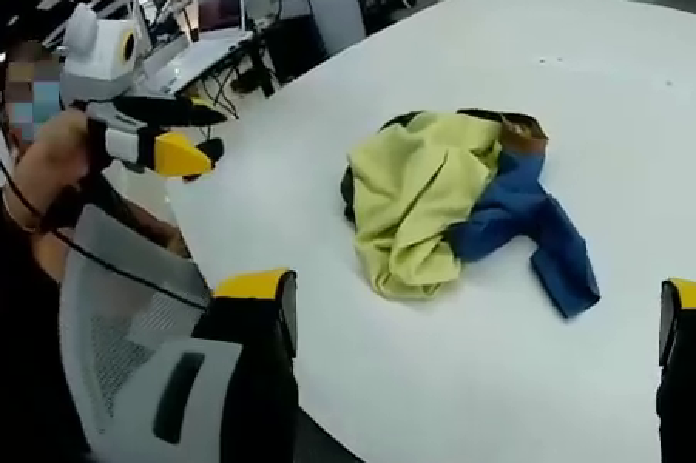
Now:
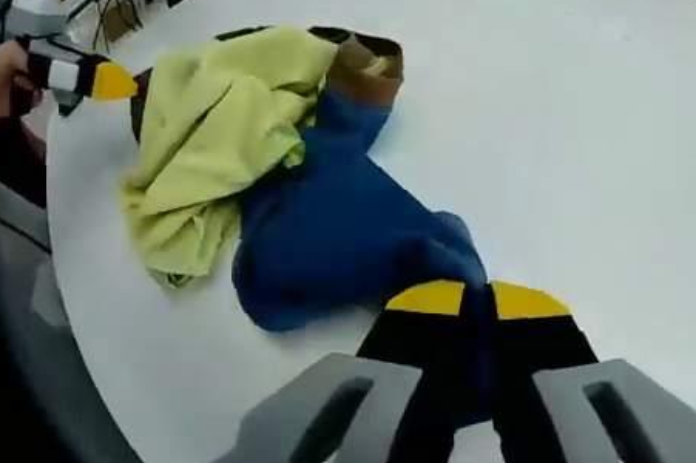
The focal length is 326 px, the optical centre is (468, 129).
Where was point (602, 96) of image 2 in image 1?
[664, 133]
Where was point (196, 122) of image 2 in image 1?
[431, 179]
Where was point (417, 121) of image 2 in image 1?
[555, 166]
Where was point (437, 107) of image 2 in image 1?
[565, 156]
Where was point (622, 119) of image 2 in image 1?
[680, 146]
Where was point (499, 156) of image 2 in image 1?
[611, 181]
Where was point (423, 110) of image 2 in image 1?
[557, 159]
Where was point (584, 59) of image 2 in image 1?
[647, 108]
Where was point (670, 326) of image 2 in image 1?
out of view
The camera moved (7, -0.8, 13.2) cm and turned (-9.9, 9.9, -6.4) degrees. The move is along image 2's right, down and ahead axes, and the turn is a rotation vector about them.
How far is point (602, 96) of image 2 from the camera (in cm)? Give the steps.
In image 1: (664, 133)
Lens distortion: too large to triangulate
Depth by eye: about 27.8 cm
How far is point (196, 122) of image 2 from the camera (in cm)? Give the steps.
In image 1: (431, 179)
Lens distortion: too large to triangulate
Depth by eye: about 13.6 cm
